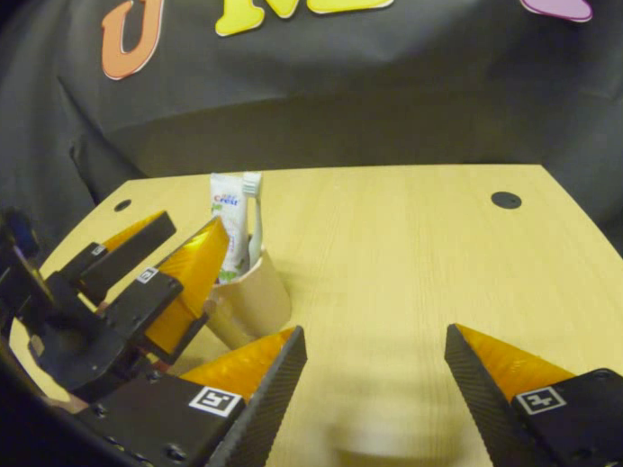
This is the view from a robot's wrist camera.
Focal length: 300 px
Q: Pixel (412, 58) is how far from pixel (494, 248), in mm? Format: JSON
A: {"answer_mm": 364}
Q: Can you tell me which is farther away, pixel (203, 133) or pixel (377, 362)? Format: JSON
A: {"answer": "pixel (203, 133)"}
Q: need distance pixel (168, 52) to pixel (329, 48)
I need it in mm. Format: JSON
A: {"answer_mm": 384}
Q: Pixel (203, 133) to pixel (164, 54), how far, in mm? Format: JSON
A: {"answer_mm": 250}
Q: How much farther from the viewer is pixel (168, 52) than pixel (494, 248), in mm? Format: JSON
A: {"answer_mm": 153}
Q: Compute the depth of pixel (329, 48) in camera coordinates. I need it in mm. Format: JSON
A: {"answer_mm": 396}
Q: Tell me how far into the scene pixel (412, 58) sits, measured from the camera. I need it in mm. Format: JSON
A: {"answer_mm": 368}
